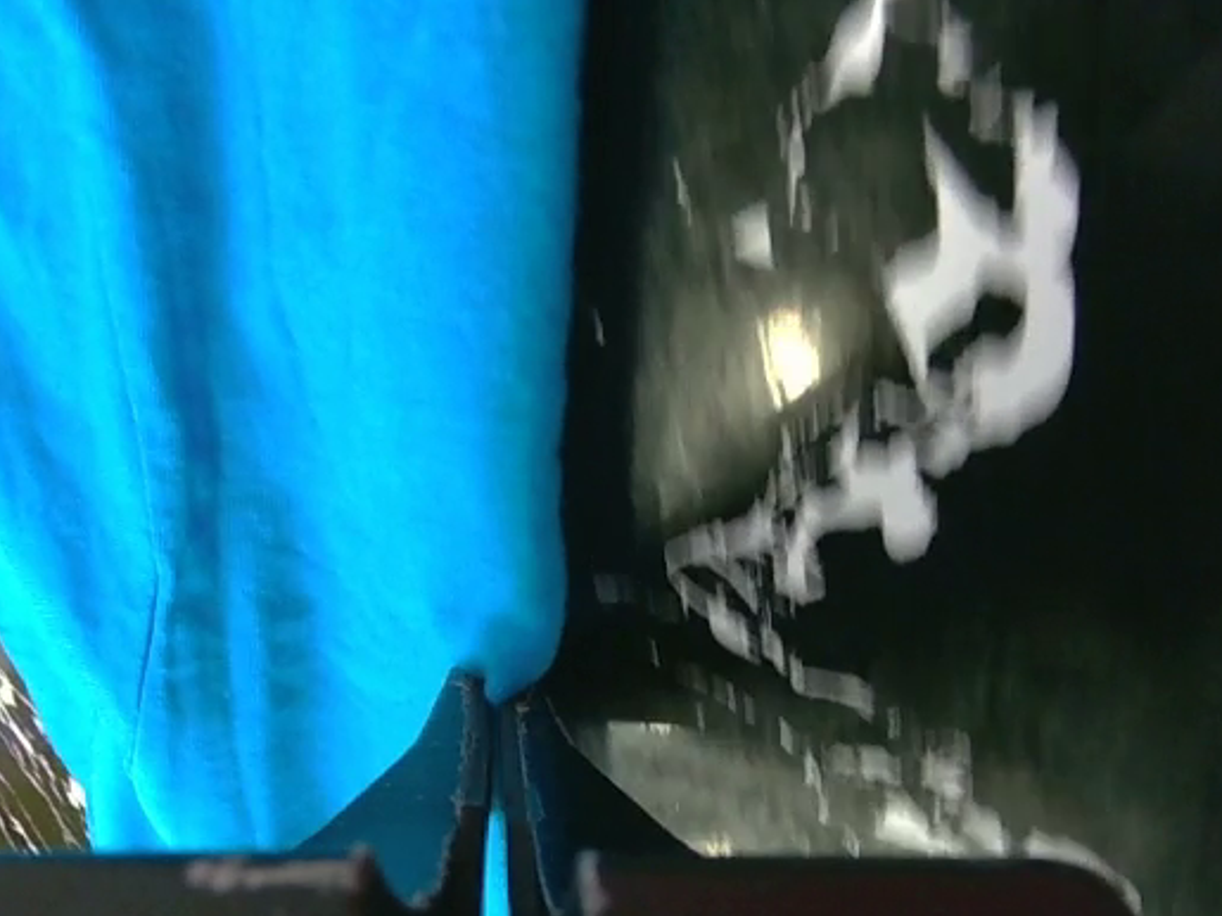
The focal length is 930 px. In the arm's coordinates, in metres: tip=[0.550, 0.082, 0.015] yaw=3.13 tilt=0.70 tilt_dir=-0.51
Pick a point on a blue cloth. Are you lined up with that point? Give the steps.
Blue cloth: pixel (195, 264)
Spot straight below the gripper: (510, 674)
Gap right in the image ≈ -0.056 m
Gap up in the image ≈ 0.059 m
Image right, in the arm's axes = (cos(yaw), sin(yaw)) = (cos(3.13), sin(3.13)) = (-1.000, 0.012)
Image up, in the arm's axes = (-sin(yaw), cos(yaw)) = (-0.012, -1.000)
Move = gap right · image right + gap up · image up = -0.056 · (-1.000, 0.012) + 0.059 · (-0.012, -1.000) = (0.055, -0.060) m
Target = tip + move = (0.550, 0.082) + (0.055, -0.060) = (0.605, 0.022) m
Distance to move = √(0.055² + (-0.060)²) = 0.081 m
Lined up (within 0.02 m)? 0.081 ≥ 0.02, so no
